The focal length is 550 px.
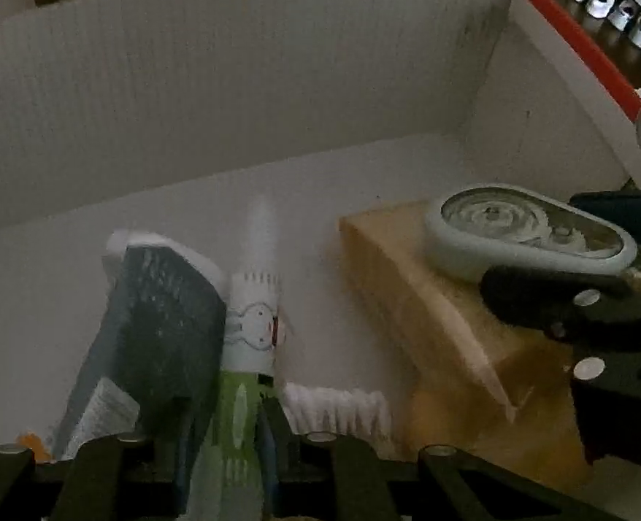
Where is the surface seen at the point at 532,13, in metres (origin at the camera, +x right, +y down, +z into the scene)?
(0.098, -0.108, 0.213)

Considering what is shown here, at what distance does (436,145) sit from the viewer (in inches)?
11.48

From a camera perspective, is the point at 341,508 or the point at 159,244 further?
the point at 159,244

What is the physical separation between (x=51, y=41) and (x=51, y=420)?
0.142 metres

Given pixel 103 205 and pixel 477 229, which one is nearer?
pixel 477 229

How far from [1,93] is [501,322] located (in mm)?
185

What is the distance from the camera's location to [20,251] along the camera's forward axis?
0.218m

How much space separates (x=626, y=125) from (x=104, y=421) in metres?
0.208

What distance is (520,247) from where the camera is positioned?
0.163 meters

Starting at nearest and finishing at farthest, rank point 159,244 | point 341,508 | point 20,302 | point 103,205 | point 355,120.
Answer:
point 341,508
point 159,244
point 20,302
point 103,205
point 355,120

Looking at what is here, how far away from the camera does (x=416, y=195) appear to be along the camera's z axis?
27.2 cm

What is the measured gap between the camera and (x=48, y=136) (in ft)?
0.624

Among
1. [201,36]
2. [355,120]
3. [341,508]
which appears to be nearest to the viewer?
[341,508]

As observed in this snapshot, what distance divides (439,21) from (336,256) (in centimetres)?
11.6

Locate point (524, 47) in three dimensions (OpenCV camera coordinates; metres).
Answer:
(0.097, -0.097, 0.226)

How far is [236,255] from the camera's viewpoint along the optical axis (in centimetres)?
23.7

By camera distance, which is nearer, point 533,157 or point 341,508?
point 341,508

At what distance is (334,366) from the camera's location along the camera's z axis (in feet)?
0.721

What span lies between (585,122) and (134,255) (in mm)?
184

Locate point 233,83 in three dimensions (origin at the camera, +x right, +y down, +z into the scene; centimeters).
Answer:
(-3.3, -7.1, 21.0)

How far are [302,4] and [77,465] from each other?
174 mm

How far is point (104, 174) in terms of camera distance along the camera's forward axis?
8.77 inches

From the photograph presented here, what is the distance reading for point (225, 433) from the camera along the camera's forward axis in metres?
0.156
